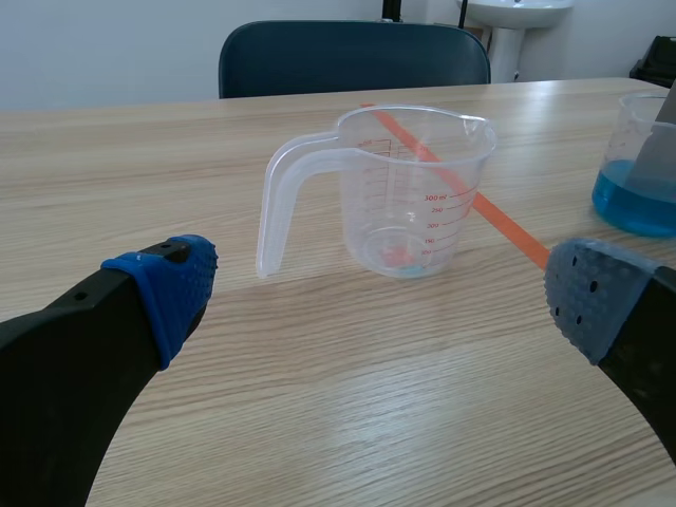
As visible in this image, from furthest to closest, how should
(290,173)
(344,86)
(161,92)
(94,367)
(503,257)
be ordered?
(161,92) → (344,86) → (503,257) → (290,173) → (94,367)

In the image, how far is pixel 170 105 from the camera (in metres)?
0.52

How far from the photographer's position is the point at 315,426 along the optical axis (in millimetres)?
183

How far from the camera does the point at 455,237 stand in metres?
0.26

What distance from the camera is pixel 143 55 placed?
124.9 centimetres

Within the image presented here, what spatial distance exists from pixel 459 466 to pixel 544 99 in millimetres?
607

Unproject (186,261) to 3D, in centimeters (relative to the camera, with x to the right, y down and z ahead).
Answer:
(-3.6, 0.0, 9.7)

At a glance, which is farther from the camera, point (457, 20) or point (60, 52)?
point (457, 20)

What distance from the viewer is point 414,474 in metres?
0.17

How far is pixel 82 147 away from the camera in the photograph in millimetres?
410

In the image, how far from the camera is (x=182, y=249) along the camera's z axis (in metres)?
0.10

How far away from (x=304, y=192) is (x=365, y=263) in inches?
4.44

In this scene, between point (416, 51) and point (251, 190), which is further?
point (416, 51)

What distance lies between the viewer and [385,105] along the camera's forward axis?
0.57 m

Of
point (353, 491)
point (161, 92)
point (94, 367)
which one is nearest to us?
point (94, 367)

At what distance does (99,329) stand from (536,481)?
17.2cm

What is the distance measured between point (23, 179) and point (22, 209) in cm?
5.7

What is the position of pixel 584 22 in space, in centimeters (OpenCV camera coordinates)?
(121.7, -119.5, 205.8)

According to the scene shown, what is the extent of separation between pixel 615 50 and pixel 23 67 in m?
2.50

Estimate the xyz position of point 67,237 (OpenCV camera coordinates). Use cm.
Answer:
(-19.2, -1.7, 28.8)

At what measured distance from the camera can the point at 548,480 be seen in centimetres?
16.7

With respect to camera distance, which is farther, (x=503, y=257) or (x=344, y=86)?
(x=344, y=86)

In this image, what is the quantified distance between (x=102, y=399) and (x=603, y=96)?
78.2 cm
